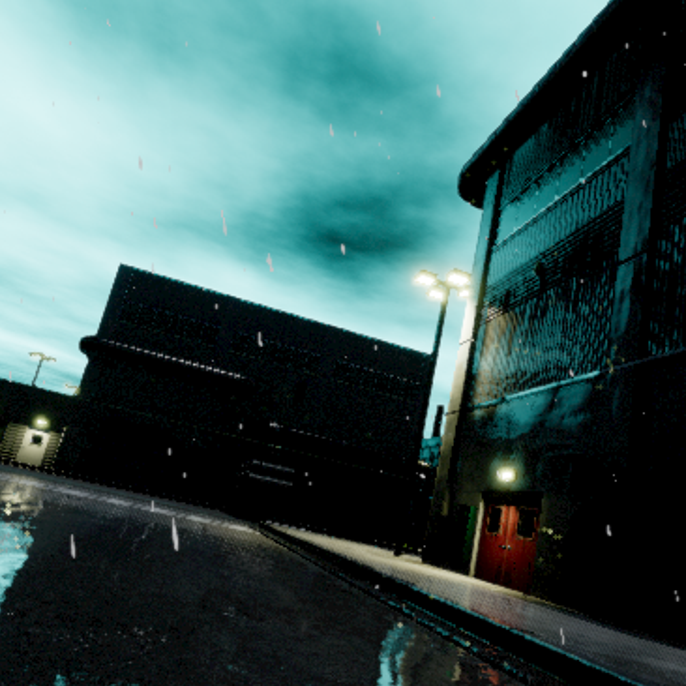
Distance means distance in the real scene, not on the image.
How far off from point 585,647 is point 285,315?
41028 millimetres

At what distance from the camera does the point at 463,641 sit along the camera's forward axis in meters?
5.82

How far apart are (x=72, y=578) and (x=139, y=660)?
2.24 meters

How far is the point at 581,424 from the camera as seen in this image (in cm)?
1336

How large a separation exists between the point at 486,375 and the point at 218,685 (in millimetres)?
16519

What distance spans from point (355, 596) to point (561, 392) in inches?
335

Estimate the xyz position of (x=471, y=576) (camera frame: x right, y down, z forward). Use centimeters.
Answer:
(354, 643, 1616)

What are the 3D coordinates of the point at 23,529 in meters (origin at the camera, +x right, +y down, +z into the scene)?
(-4.02, 2.37, 7.48)

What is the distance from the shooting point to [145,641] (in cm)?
353

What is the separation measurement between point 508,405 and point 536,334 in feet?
6.98

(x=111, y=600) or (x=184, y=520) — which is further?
(x=184, y=520)

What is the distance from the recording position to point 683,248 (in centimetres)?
1192

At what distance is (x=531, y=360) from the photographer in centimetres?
1631

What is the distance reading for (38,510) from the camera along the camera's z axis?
1048 centimetres

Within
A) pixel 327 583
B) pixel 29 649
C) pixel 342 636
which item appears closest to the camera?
pixel 29 649

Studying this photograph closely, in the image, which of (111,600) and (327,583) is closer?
(111,600)

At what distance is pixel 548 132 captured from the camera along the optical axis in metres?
19.5

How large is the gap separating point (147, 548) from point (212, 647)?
517 centimetres

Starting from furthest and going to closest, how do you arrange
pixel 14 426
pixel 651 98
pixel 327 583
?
pixel 14 426, pixel 651 98, pixel 327 583

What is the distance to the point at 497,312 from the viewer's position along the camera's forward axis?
758 inches

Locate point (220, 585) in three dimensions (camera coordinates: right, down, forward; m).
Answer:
(-1.33, 2.65, 6.43)

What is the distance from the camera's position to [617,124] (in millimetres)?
15851

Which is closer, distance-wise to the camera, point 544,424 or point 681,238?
point 681,238
